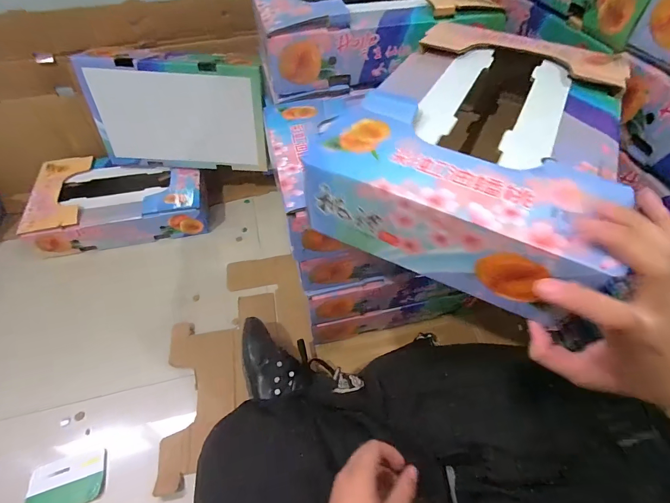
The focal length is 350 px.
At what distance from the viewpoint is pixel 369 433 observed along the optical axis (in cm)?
50.3

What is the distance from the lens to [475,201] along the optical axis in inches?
10.39

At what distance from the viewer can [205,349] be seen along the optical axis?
708 millimetres

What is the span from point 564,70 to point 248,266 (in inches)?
27.29

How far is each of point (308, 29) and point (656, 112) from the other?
477 mm

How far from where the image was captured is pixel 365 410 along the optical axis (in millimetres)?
525

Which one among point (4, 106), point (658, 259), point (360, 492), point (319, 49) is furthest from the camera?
point (4, 106)

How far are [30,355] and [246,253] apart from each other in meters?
0.64

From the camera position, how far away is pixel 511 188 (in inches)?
10.73

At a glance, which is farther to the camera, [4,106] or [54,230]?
[4,106]

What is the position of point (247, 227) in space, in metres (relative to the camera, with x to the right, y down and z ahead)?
(-0.235, -0.065, 0.949)

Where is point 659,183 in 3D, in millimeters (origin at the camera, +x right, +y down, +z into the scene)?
(421, -88, 461)

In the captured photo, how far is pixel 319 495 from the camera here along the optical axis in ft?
1.43

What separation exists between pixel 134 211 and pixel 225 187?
0.25 m

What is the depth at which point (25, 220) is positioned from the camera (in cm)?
78.1

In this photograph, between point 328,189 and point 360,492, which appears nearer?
point 328,189

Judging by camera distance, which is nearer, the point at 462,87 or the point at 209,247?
the point at 462,87

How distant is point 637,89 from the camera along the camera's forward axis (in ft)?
1.51

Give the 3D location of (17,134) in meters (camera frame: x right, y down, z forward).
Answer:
(-0.828, -0.303, 0.924)

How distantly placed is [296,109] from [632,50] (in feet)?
1.52

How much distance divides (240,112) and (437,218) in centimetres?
82.2

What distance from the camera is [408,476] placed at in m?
0.39

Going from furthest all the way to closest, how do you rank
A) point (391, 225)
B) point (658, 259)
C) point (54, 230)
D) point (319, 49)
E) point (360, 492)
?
point (54, 230) > point (319, 49) > point (360, 492) > point (391, 225) > point (658, 259)
